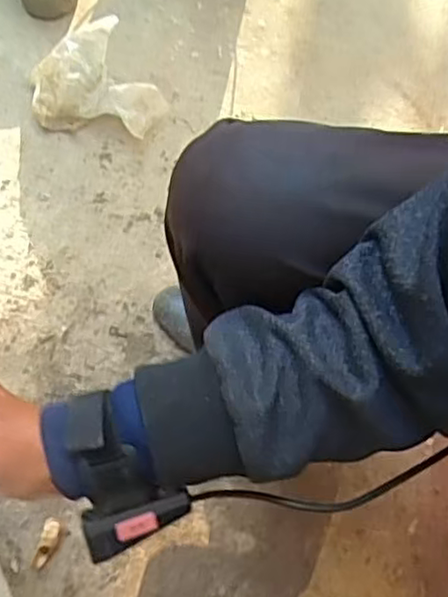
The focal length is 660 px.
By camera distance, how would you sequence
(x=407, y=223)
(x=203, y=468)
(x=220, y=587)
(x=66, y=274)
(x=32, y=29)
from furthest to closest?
(x=32, y=29), (x=66, y=274), (x=220, y=587), (x=203, y=468), (x=407, y=223)

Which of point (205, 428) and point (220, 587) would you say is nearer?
point (205, 428)

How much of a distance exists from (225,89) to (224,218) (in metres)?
0.705

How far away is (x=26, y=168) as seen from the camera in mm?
966

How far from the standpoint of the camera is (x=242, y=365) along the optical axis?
0.386 m

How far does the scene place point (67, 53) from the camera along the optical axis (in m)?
0.918

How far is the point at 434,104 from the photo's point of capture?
1008 mm

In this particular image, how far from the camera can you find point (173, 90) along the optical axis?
1026mm

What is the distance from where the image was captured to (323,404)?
37.7cm

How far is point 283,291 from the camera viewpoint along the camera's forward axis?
1.334 feet

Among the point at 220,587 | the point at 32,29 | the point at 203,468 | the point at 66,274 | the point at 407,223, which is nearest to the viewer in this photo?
the point at 407,223

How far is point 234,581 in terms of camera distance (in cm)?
83.4

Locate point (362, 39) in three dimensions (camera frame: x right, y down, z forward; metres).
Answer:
(0.241, -0.453, 1.119)

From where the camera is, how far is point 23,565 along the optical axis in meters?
0.816

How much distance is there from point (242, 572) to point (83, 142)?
2.085 feet

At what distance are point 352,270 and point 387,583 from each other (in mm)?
619

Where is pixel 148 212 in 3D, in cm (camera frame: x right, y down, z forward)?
(-11.2, -12.7, 96.1)

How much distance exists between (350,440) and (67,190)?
691 mm

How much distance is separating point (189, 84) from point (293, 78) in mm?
168

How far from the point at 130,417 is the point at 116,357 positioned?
0.497m

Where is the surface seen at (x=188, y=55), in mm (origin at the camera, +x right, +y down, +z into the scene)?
(-59, -403, 1058)

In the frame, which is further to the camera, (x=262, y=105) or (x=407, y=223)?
(x=262, y=105)

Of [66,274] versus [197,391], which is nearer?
[197,391]
